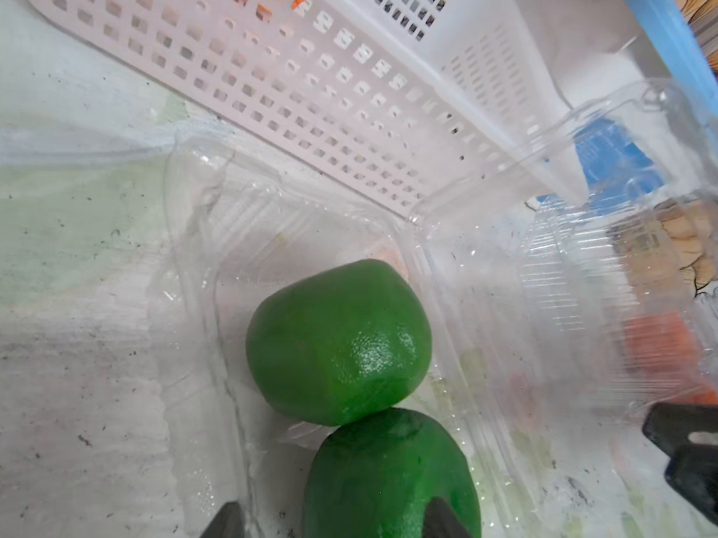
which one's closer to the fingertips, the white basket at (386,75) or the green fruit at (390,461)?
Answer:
the green fruit
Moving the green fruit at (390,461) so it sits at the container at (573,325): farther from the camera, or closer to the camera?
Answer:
farther
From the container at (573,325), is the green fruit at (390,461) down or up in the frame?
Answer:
down
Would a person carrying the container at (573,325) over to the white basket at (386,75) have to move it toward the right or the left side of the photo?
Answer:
left
